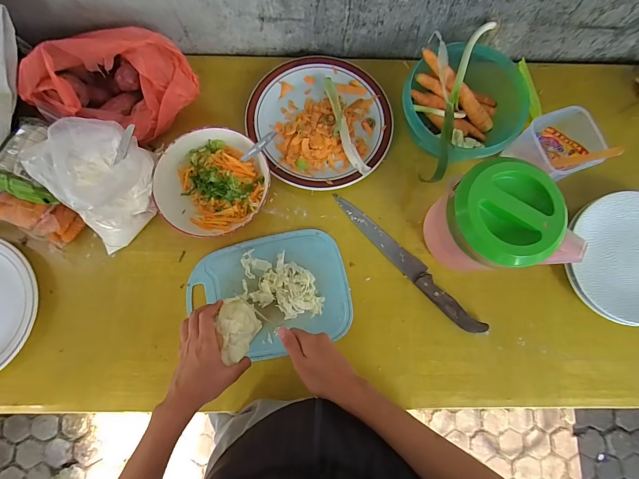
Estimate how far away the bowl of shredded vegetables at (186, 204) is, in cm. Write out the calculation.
Edge pixels: (152, 182), (270, 182)
Actual span parallel to the image plane ~ 18.4 cm
Apparent span = 270 - 152 = 118 px
Focal length ~ 320 px
Distance from the camera = focal length * actual span / apparent span = 320 * 18.4 / 118 = 49.9 cm
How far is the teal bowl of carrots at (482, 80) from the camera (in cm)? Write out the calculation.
Edge pixels: (401, 101), (530, 101)
Actual span parallel to the image plane ~ 21.2 cm
Apparent span = 530 - 401 = 129 px
Distance from the camera = focal length * actual span / apparent span = 320 * 21.2 / 129 = 52.6 cm
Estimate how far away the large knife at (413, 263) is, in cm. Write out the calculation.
Edge pixels: (335, 194), (480, 333)
Actual span parallel to the image plane ~ 31.8 cm
Apparent span = sqrt((480 - 335)**2 + (333 - 194)**2) = 201 px
Distance from the camera = focal length * actual span / apparent span = 320 * 31.8 / 201 = 50.6 cm
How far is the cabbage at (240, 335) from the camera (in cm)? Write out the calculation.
Edge pixels: (238, 296), (237, 362)
Actual span parallel to the image plane ~ 9.1 cm
Apparent span = sqrt((238 - 237)**2 + (362 - 296)**2) = 66 px
Distance from the camera = focal length * actual span / apparent span = 320 * 9.1 / 66 = 44.1 cm
